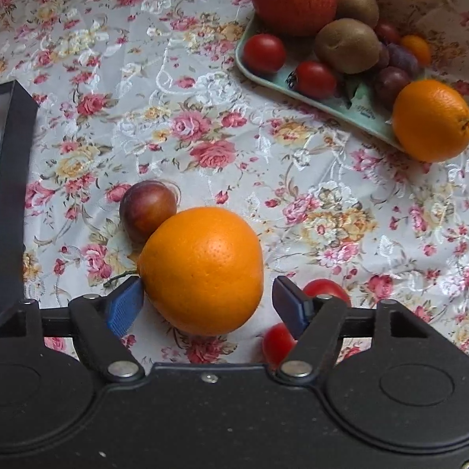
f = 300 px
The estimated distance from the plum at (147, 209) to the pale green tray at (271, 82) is 5.5 inches.
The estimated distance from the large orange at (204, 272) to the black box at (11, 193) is 5.6 inches.
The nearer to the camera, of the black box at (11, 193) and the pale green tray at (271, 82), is the black box.
